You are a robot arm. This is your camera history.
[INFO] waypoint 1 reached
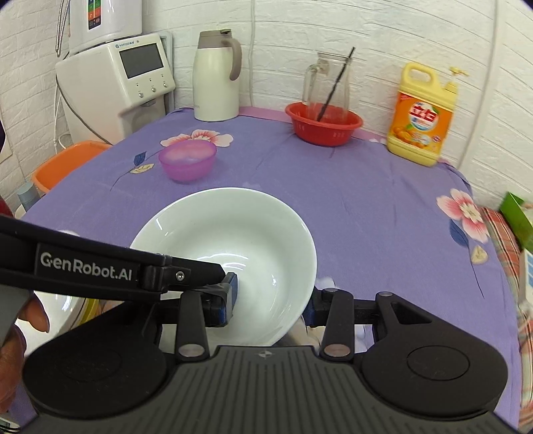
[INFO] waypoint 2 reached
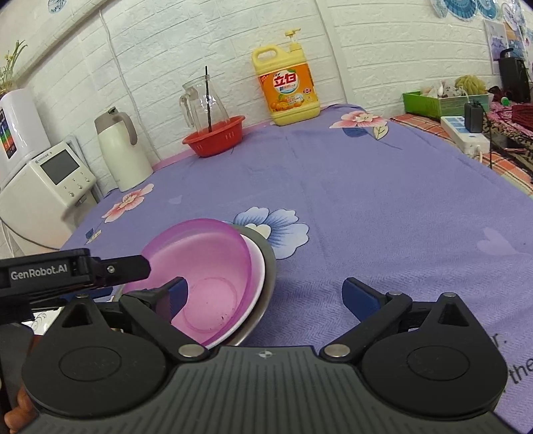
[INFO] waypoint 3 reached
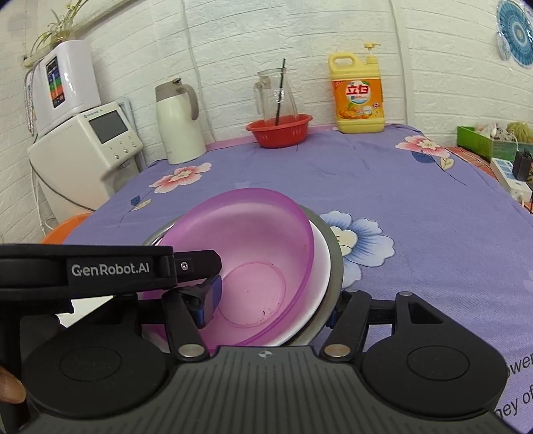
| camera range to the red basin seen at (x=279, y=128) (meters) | 0.578 |
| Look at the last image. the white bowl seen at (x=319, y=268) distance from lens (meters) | 0.107 |
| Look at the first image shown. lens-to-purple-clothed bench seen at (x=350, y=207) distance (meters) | 0.368 |
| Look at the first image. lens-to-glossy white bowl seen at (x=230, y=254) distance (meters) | 0.157 |
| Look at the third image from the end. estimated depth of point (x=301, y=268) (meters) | 0.120 |
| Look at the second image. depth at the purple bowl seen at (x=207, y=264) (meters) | 0.152 |
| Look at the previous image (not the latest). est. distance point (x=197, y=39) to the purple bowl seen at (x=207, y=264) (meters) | 0.747 |
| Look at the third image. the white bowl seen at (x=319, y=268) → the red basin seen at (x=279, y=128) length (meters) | 0.528 |
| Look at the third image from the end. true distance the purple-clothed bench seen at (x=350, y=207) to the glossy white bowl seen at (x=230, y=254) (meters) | 0.263 |
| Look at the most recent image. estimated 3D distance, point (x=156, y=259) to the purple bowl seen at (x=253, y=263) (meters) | 0.076 |
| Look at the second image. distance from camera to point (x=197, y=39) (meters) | 0.599 |
